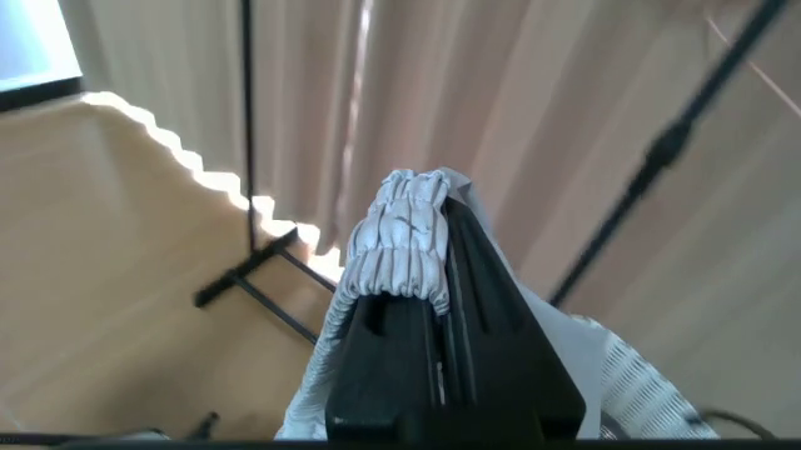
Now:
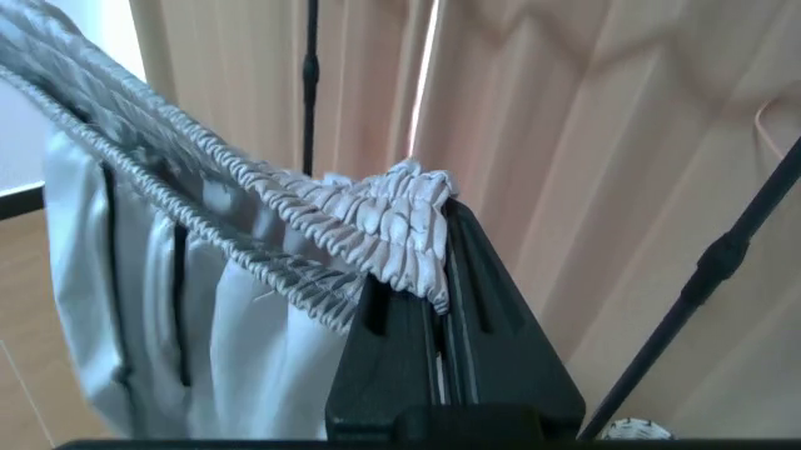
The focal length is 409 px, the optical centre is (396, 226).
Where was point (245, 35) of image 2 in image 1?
out of view
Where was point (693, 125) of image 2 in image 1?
[649, 22]
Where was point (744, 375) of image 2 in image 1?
[670, 273]
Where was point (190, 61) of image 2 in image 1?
out of view
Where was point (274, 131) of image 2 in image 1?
[209, 35]
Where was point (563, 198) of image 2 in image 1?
[518, 104]
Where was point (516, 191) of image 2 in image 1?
[471, 98]
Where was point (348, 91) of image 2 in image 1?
out of view
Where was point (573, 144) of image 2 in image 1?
[530, 44]
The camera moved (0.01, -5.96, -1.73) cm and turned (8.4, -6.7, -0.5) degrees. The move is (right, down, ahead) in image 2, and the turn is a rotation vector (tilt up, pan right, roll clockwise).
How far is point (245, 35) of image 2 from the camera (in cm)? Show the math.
Same point in image 1: out of view, so can't triangulate
Depth by eye: about 96.9 cm
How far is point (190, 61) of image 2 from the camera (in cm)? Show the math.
Same point in image 1: out of view, so can't triangulate
Depth by eye: about 112.7 cm
